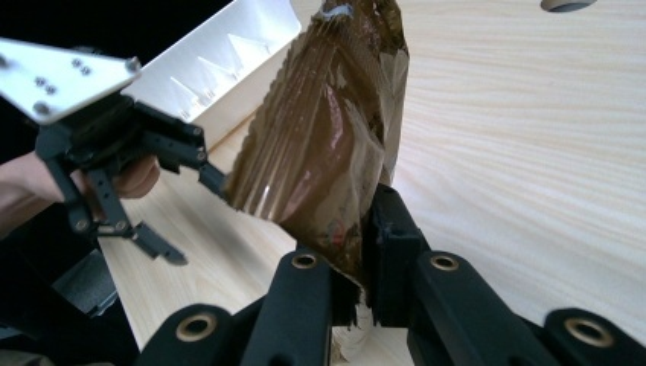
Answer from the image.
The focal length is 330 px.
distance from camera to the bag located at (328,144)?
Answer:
6.3 cm
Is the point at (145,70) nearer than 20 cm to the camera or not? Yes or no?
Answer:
no
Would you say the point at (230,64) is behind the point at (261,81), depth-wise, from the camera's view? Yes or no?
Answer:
yes
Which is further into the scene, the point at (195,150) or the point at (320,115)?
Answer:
the point at (195,150)
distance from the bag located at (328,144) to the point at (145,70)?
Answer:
49.1 cm
